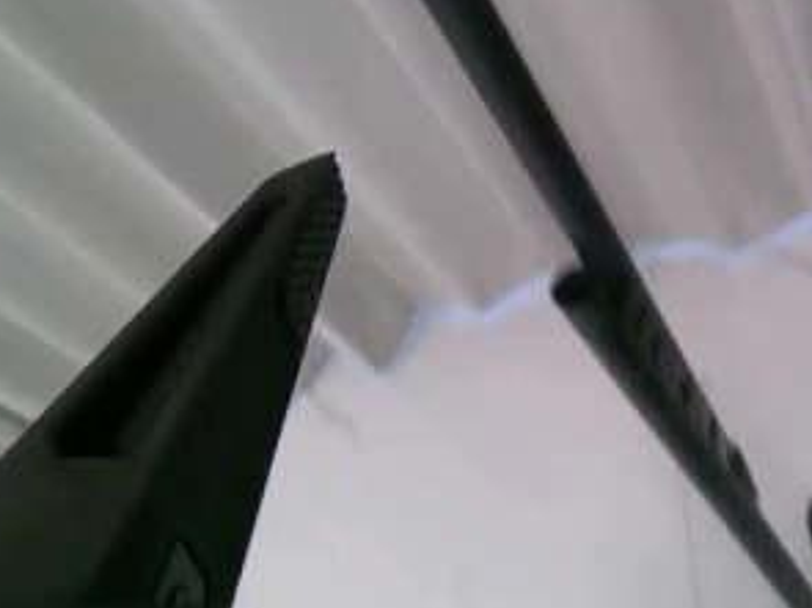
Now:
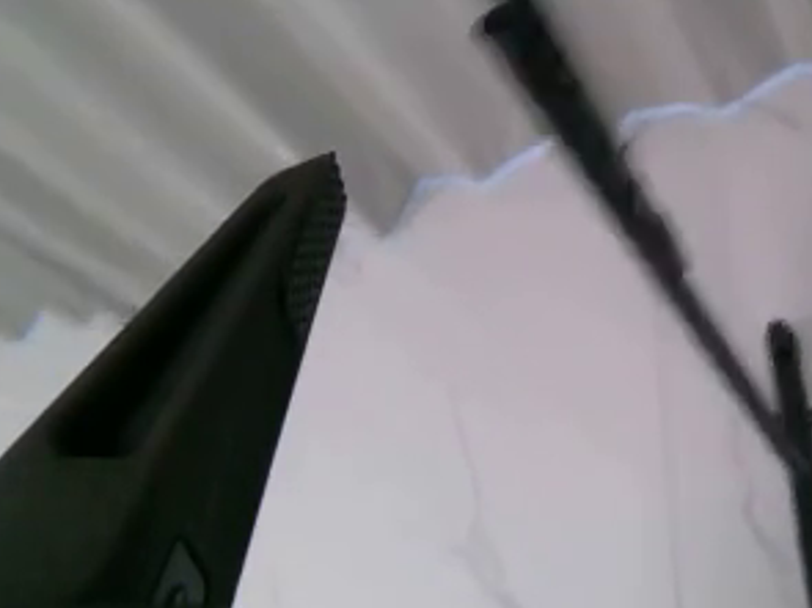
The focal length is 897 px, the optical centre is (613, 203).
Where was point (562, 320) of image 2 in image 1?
[577, 490]
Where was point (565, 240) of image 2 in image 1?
[576, 398]
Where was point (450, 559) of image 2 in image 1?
out of view
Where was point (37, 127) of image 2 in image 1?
[2, 287]
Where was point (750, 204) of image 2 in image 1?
[776, 359]
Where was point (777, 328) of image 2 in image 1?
out of view
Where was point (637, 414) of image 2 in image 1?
[666, 603]
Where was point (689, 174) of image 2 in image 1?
[708, 324]
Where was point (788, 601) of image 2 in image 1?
out of view
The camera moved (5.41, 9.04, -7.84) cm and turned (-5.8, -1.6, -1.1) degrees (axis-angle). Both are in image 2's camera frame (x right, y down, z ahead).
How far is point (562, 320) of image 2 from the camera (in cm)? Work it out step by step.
Same point in image 1: (577, 490)
Lens distortion: small
With the camera's turn undone = (577, 490) rotated by (5.8, 1.6, 1.1) degrees = (598, 392)
Shift in y = 392 - 320 = 72 px
Pixels from centre = 392 - 203 = 189 px
Depth = (focal length · move down - pixels from centre · move ahead) / shift = (897 · 9.04 - 189 · (-7.84)) / 72 = (8108.88 - (-1481.76)) / 72 = 9590.64 / 72 = 133.2 cm
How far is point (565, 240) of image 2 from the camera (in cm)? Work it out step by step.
Same point in image 1: (576, 398)
Lens distortion: small
With the camera's turn undone = (576, 398) rotated by (5.8, 1.6, 1.1) degrees = (599, 304)
Shift in y = 304 - 240 = 64 px
Pixels from centre = 304 - 203 = 101 px
Depth = (focal length · move down - pixels from centre · move ahead) / shift = (897 · 9.04 - 101 · (-7.84)) / 64 = (8108.88 - (-791.84)) / 64 = 8900.72 / 64 = 139.1 cm
